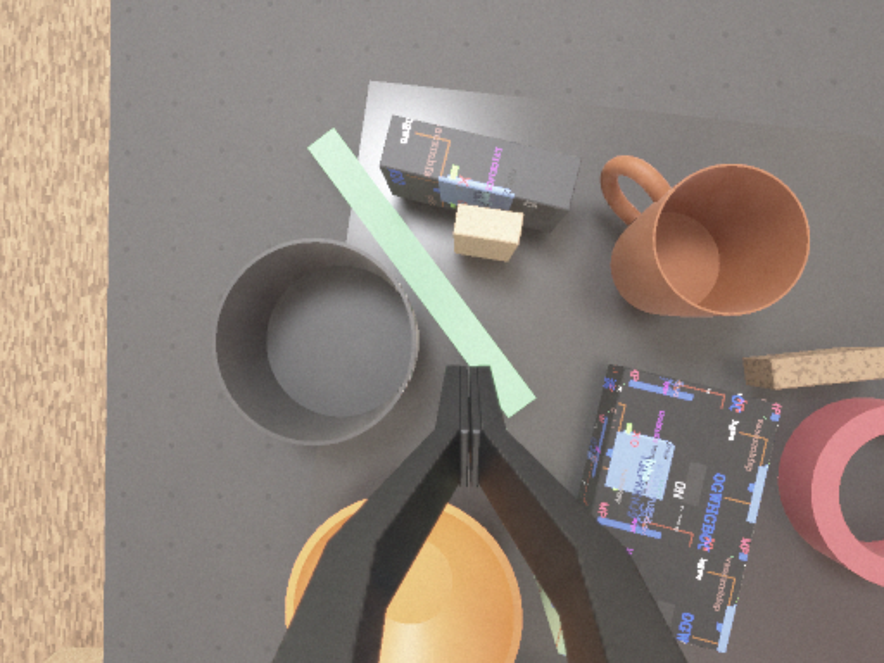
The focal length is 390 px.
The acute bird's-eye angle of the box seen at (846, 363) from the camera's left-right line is 6°.
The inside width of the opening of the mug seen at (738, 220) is 72 millimeters.
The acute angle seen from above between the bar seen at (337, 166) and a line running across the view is 53°.
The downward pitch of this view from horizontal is 87°.
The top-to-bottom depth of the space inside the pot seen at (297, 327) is 50 millimeters.
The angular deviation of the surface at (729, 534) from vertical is 90°.
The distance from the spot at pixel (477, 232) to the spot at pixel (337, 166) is 117 millimeters.
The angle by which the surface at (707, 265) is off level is 0°.
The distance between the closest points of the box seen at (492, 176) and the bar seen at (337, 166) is 5 millimeters.
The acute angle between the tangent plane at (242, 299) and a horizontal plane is 87°.
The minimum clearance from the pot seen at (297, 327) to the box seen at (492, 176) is 48 millimeters.
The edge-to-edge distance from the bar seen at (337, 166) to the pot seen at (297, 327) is 6 millimeters.
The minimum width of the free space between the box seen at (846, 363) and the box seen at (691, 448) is 7 millimeters.
